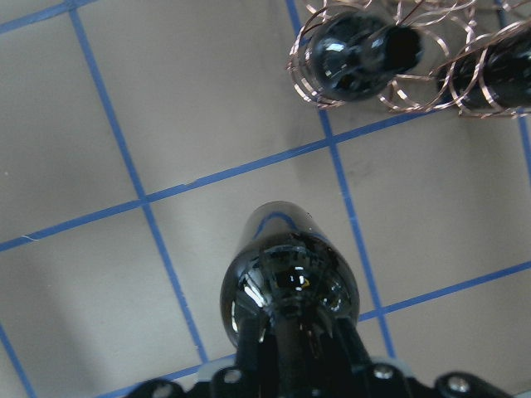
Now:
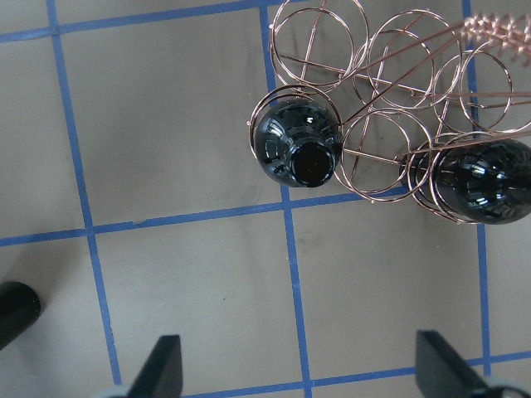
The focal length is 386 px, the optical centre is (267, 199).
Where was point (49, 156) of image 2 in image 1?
[90, 134]
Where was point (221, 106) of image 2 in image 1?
[250, 52]
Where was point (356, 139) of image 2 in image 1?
hidden
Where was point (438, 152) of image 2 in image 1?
[484, 49]
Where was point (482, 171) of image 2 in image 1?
out of view
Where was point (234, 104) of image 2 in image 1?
[263, 47]
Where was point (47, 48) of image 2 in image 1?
[68, 25]
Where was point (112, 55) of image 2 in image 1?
[134, 20]
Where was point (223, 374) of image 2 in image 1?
hidden
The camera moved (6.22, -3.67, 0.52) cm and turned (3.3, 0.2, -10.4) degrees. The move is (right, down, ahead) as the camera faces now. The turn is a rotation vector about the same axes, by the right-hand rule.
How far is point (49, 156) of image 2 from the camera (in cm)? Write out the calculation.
Match in image 1: (90, 134)
Lens distortion: small
Corrected for the turn = (90, 134) rotated by (-3.3, -0.2, 10.4) degrees = (103, 126)
Parallax in x = 103 - 49 = 54 px
Pixels from centre = 103 - 267 = -164 px
Depth = (focal length · move right - pixels from centre · move ahead) / parallax = (386 · 6.22 - (-164) · 0.52) / 54 = (2400.92 - (-85.28)) / 54 = 2486.2 / 54 = 46.0 cm
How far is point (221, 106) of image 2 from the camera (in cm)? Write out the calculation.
Match in image 1: (250, 52)
Lens distortion: small
Corrected for the turn = (250, 52) rotated by (-3.3, -0.2, 10.4) degrees = (273, 76)
Parallax in x = 273 - 221 = 52 px
Pixels from centre = 273 - 267 = 6 px
Depth = (focal length · move right - pixels from centre · move ahead) / parallax = (386 · 6.22 - 6 · 0.52) / 52 = (2400.92 - 3.12) / 52 = 2397.8 / 52 = 46.1 cm
